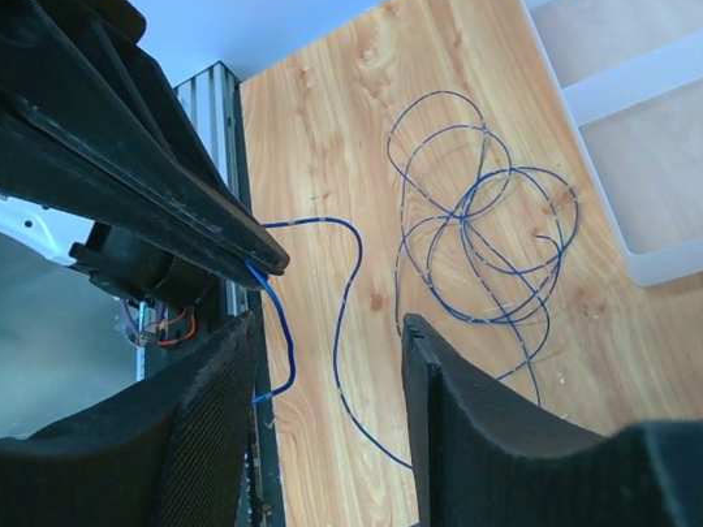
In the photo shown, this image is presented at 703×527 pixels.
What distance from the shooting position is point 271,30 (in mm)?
695

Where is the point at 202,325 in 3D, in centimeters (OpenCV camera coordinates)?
(-14.7, 6.2, 55.7)

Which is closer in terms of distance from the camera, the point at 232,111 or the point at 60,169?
the point at 60,169

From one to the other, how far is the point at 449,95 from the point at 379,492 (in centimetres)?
35.5

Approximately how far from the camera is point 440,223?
48.0 cm

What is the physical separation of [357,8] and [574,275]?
44.7 centimetres

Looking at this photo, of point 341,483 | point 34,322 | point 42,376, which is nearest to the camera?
point 341,483

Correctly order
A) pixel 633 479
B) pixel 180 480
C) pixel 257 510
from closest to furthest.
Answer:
1. pixel 633 479
2. pixel 180 480
3. pixel 257 510

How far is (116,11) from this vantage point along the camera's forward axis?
155 mm

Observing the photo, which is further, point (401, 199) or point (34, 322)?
point (34, 322)

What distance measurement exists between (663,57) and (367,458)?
366 mm

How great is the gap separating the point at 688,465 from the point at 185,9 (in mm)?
730

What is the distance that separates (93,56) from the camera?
0.142 m

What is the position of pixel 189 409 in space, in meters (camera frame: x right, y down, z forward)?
(-0.025, 0.022, 0.086)

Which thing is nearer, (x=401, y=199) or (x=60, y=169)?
(x=60, y=169)

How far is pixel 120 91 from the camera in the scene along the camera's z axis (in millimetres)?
141

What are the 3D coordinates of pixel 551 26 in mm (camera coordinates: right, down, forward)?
(181, -214, 498)

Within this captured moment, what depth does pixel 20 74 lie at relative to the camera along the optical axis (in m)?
0.108

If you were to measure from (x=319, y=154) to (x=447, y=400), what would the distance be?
0.512 metres

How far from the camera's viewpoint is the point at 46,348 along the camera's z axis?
67.3 cm

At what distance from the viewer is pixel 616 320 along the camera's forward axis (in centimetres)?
38.6

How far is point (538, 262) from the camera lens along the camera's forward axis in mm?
428

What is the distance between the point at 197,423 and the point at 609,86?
425 mm
